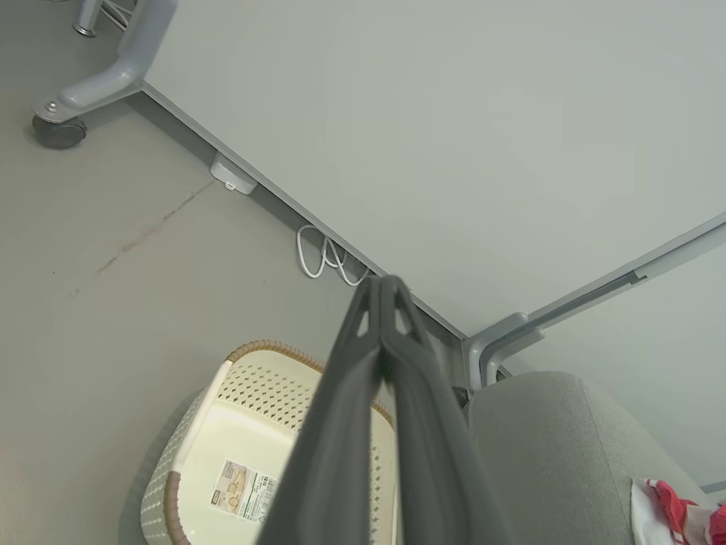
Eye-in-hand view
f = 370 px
[request] Find the basket. Give the pixel, then the depth in metres.
[reply] [240, 423], 0.534 metres
[request] Depth estimate for pixel [225, 350], please. In metres, please. Digits only.
[reply] 0.594
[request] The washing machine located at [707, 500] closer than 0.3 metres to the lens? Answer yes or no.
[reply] no washing machine in this image
[request] In this picture, how far from the camera is pixel [55, 110] in metres? Digits only.
[reply] 0.537
